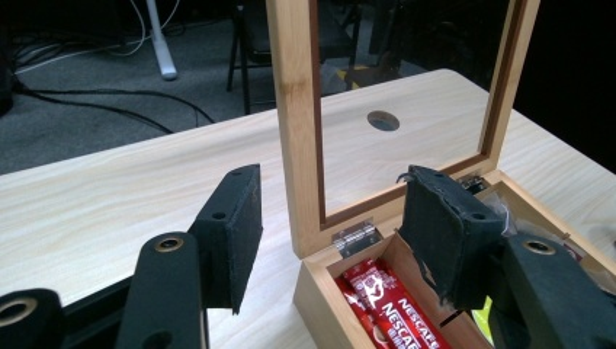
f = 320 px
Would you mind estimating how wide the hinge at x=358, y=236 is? ~0.018 metres
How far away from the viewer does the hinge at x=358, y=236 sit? ~0.240 metres
